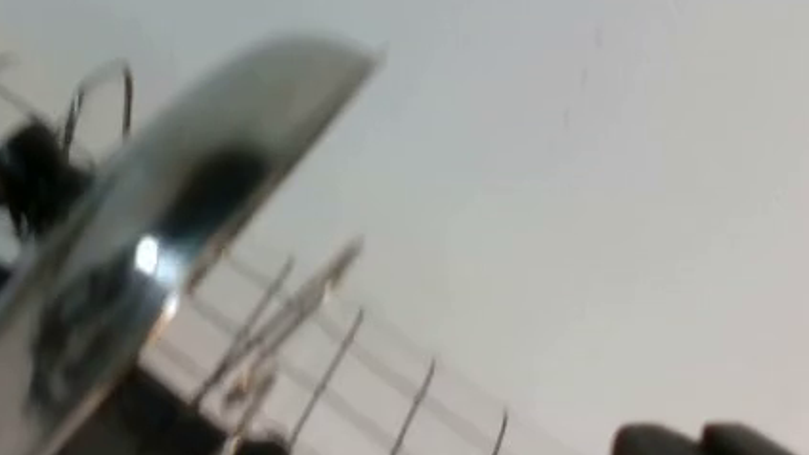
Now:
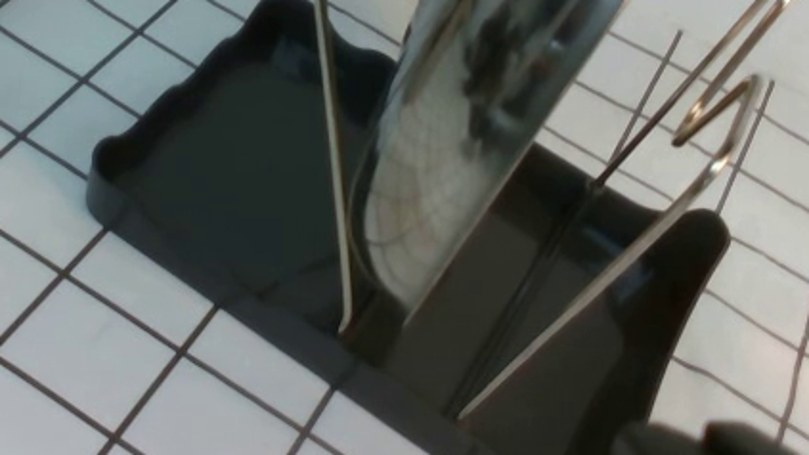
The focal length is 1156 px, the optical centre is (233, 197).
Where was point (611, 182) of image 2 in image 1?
[205, 404]
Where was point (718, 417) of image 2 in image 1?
out of view
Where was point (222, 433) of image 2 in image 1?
out of view
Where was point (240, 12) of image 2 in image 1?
out of view
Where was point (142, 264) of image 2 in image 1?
out of view
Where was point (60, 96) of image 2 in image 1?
out of view
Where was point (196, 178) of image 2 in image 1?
out of view
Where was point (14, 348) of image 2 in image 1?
out of view
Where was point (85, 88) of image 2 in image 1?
out of view
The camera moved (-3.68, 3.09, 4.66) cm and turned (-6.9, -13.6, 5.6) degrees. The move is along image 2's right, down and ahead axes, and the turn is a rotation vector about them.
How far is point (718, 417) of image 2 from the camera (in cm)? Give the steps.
Same point in image 1: out of view, so can't triangulate
Depth by eye: about 43.4 cm
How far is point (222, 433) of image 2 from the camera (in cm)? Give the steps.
Same point in image 1: out of view, so can't triangulate
Depth by eye: about 37.7 cm
